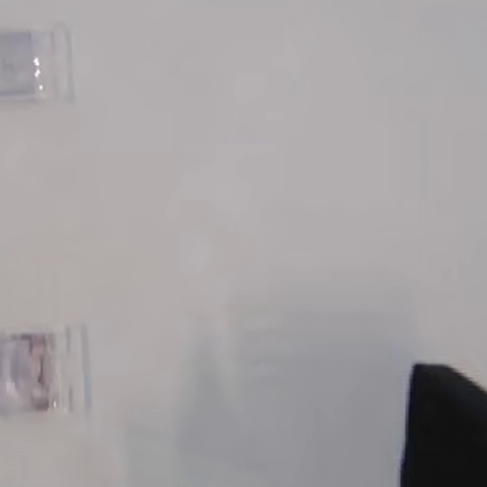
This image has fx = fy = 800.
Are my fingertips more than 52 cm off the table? No.
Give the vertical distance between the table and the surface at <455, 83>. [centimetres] 0.0
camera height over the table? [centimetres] 37.1
